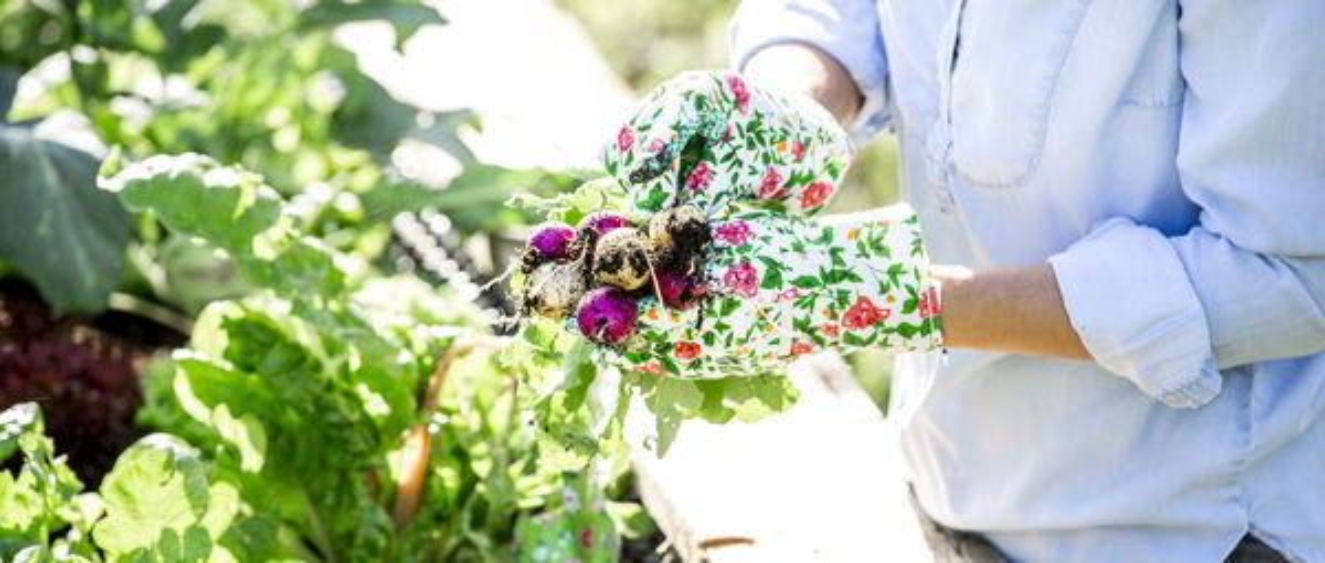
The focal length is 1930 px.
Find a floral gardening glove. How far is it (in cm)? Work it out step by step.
Position in the image: (793, 294)
Edge pixels: (599, 352), (926, 263)
Size in pixels = √((926 - 599)² + (352 - 263)²) = 339 px
Actual size ≈ 21.7 cm
Distance from the camera = focal length × actual size / size in pixels = 1930 × 21.7 / 339 = 123.5 cm
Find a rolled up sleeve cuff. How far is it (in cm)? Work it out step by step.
Position in the image: (1138, 312)
Edge pixels: (1087, 237), (1202, 402)
Size in pixels = √((1202 - 1087)² + (402 - 237)²) = 201 px
Actual size ≈ 13.3 cm
Distance from the camera = focal length × actual size / size in pixels = 1930 × 13.3 / 201 = 127.7 cm
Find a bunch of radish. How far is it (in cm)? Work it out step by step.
Position in the image: (615, 270)
Edge pixels: (522, 290), (705, 252)
Size in pixels = √((705 - 522)² + (290 - 252)²) = 187 px
Actual size ≈ 11.7 cm
Distance from the camera = focal length × actual size / size in pixels = 1930 × 11.7 / 187 = 120.8 cm
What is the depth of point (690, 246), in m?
1.207
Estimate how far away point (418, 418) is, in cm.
174.4
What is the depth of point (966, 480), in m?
1.502
